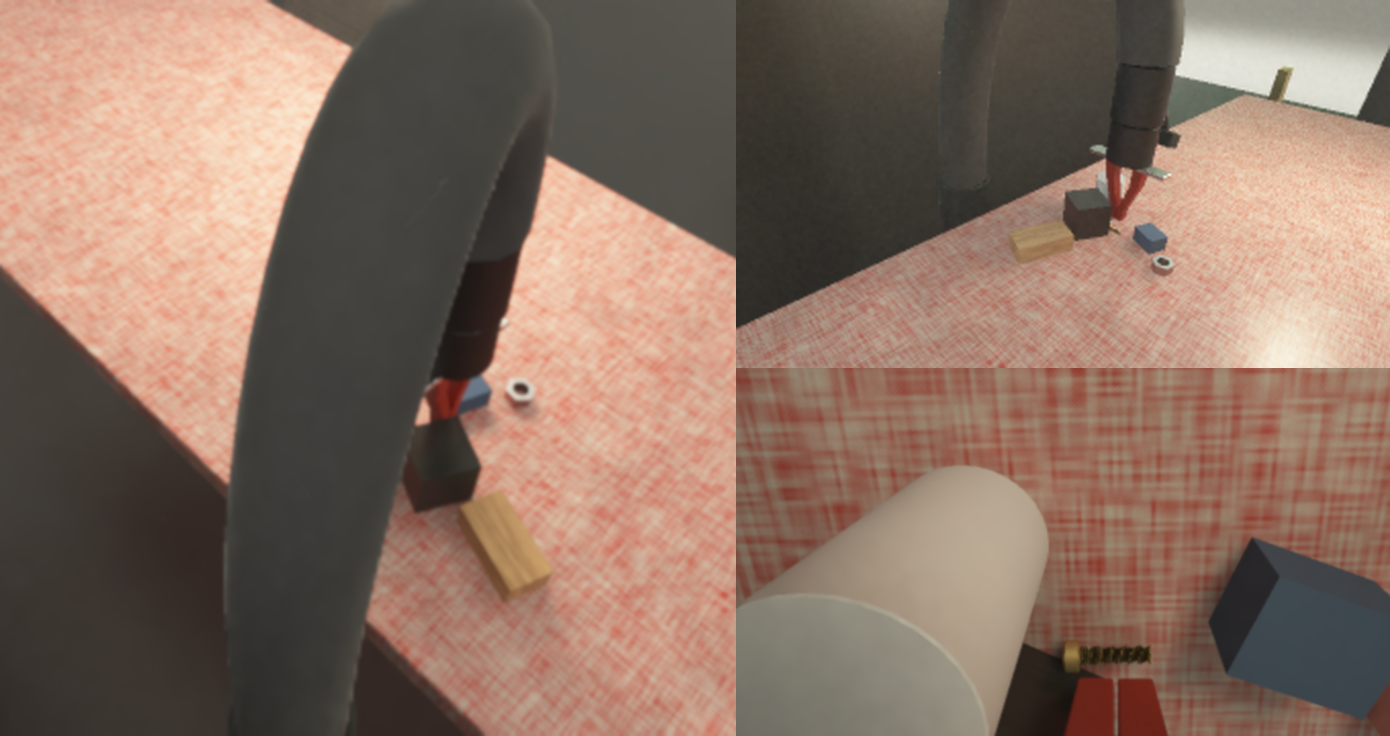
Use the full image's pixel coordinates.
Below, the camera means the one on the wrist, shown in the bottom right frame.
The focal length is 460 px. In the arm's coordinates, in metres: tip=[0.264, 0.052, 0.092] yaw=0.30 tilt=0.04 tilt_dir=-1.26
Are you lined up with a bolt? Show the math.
Bolt: at (1104, 654)
Spot straight below the gripper: (1115, 637)
Error right in the image ≈ -0.003 m
Error up in the image ≈ -0.001 m
Image right, in the arm's axes = (cos(yaw), sin(yaw)) = (cos(0.30), sin(0.30)) = (0.955, 0.296)
Image up, in the arm's axes = (-sin(yaw), cos(yaw)) = (-0.296, 0.955)
Move = error right × image right + error up × image up = -0.003 × (0.955, 0.296) + (-0.001) × (-0.296, 0.955) = (-0.003, -0.002) m
Goal = tip + move = (0.264, 0.052) + (-0.003, -0.002) = (0.261, 0.050) m
Distance to move = √((-0.003)² + (-0.002)²) = 0.004 m
Lined up (within 0.02 m)? 0.004 < 0.02, so yes
